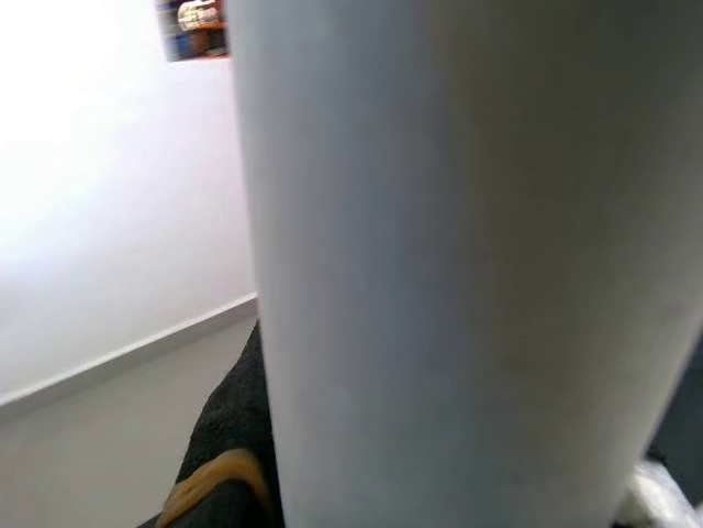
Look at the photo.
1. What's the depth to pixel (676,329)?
Around 0.059 m.
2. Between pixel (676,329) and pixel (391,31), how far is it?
Around 0.052 m.
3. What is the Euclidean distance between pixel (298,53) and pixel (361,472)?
Around 0.057 m.
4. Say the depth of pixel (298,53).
Around 0.052 m.
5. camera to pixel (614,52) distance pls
Around 0.046 m.
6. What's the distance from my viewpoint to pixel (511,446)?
Around 0.060 m.
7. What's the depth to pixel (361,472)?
Around 0.065 m.
